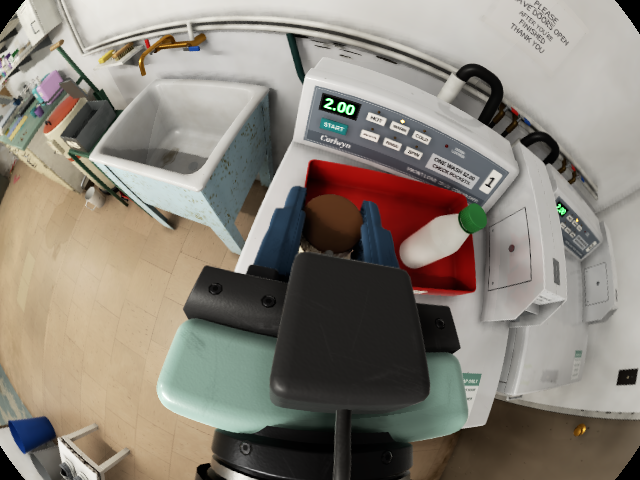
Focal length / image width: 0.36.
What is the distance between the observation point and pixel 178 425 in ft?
2.986

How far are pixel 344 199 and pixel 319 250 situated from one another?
36 mm

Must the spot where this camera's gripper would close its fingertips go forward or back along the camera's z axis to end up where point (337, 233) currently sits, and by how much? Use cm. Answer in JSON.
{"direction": "back", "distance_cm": 2.7}

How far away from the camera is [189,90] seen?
2.472 ft

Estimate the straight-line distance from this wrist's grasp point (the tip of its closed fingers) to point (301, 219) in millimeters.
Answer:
42

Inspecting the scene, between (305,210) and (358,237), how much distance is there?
0.034m

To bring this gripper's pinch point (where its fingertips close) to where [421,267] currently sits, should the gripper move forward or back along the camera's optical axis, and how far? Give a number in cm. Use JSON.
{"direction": "forward", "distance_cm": 28.9}

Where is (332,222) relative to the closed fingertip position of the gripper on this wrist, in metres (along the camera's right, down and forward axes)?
(-0.001, 0.010, -0.025)

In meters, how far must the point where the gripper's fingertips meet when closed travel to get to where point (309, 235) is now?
0.037

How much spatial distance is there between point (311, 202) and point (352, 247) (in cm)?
3.6

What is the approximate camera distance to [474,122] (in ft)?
1.384

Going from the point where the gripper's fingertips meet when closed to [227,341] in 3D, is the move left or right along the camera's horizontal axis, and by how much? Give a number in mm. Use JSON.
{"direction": "left", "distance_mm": 33}

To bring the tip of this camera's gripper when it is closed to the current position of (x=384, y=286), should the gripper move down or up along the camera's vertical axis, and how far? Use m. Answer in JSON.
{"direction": "down", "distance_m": 0.031}

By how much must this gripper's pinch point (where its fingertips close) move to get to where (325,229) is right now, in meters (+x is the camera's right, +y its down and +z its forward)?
(-0.005, 0.014, -0.027)

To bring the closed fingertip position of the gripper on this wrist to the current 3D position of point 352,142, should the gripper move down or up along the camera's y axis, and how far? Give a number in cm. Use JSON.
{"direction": "up", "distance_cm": 19.6}

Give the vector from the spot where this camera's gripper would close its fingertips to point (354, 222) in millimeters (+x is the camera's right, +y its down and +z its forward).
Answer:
(13, 10, -24)

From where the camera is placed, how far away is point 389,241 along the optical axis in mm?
119

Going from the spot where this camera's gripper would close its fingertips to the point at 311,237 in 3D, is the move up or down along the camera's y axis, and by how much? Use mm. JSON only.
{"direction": "down", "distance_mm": 19}

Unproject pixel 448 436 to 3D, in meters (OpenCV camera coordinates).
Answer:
(0.953, 1.458, 1.061)

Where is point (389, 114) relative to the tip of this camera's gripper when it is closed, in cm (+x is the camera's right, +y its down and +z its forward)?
(13.4, -23.5, 24.7)
